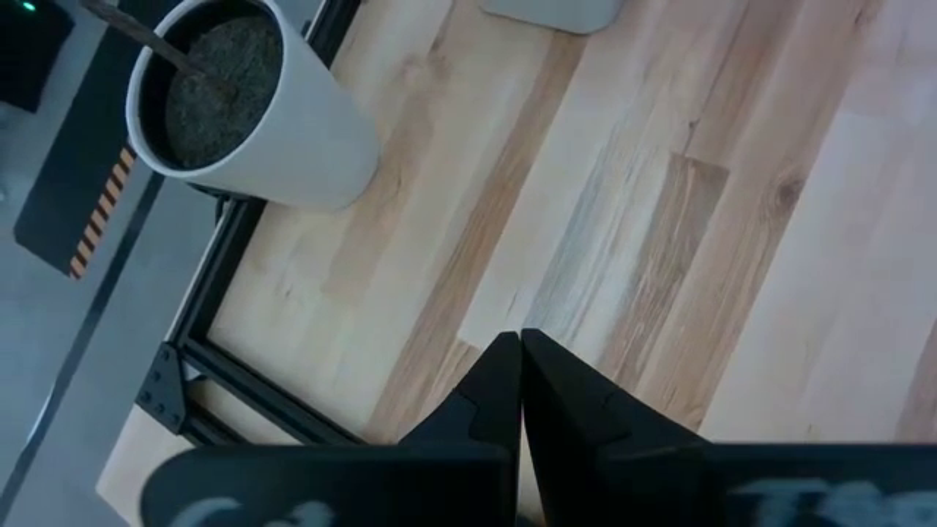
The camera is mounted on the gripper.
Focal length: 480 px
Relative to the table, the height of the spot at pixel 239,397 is 0.02 metres.
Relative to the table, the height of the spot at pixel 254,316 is 0.00 metres.
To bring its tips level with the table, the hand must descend 0.23 metres.
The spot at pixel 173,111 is 0.12 metres above the table.
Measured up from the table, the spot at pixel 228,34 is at 0.12 metres.
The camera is 0.34 metres above the table.
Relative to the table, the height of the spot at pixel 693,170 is 0.00 metres.
